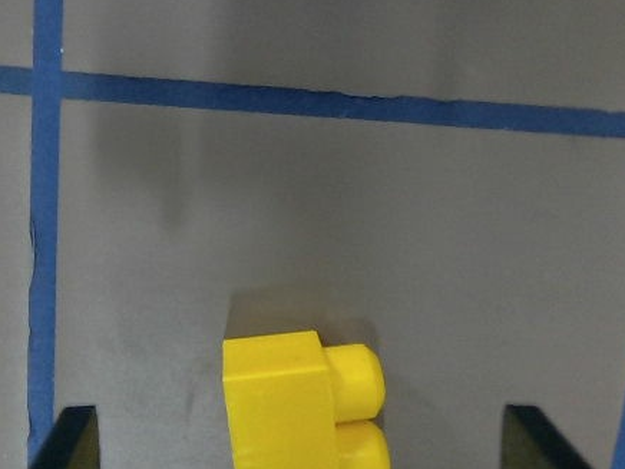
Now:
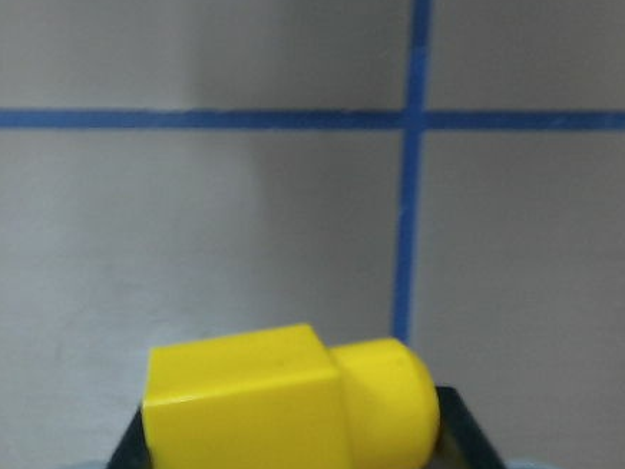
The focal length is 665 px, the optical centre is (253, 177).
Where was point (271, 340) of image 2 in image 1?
moved
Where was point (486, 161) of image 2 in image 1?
out of view
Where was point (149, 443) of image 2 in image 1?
on the gripper
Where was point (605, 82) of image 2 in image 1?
out of view
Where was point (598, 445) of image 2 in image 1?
out of view
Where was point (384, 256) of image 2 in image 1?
out of view
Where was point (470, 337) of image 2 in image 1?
out of view
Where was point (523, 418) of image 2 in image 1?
out of view
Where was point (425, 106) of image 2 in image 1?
out of view
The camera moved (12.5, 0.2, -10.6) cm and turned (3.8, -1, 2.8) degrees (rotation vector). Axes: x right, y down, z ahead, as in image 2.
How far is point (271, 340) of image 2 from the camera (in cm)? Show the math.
Match in image 1: it moved, so can't triangulate
Depth by eye ≈ 14.4 cm
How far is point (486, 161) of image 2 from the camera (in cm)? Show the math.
Match in image 1: out of view, so can't triangulate
Depth by eye ≈ 35.1 cm
